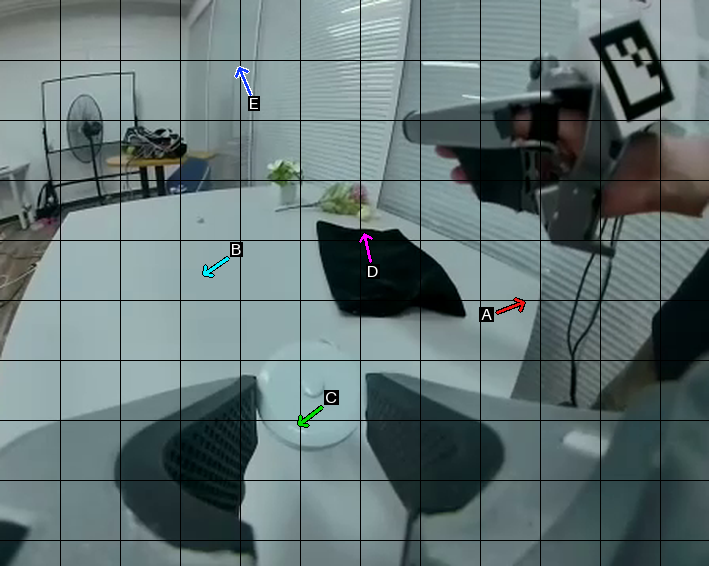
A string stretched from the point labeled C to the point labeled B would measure 0.356 m.
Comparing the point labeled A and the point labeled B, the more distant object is the point labeled A.
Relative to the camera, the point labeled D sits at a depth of 0.618 m.
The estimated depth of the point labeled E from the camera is 1.227 m.
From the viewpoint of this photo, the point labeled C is 0.106 m away.
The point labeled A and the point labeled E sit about 2.138 m from each other.
